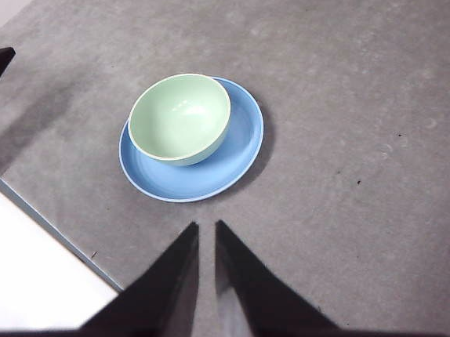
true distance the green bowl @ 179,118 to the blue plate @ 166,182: 3.8 in
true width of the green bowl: 5.2 in
